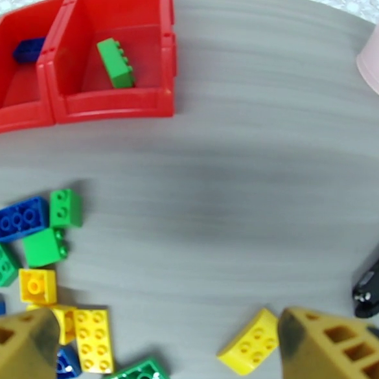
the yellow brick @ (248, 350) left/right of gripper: right
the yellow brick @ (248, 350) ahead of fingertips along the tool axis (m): 0.050
